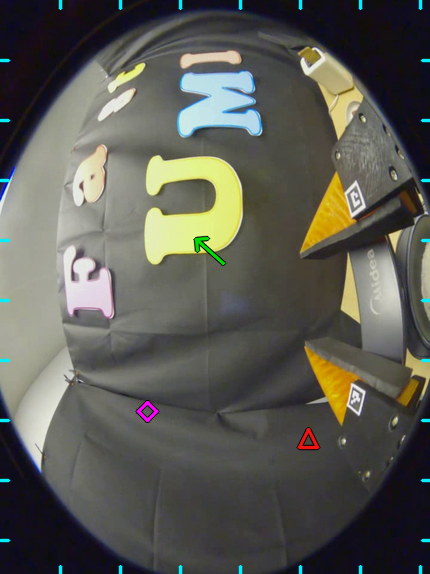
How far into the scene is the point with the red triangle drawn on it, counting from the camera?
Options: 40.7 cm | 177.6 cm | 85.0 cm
40.7 cm
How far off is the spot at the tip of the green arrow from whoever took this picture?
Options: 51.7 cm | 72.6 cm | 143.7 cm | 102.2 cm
51.7 cm
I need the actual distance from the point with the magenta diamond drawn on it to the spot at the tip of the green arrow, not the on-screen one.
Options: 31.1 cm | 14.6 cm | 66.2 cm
66.2 cm
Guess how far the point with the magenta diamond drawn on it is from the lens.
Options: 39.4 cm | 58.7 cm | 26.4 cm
58.7 cm
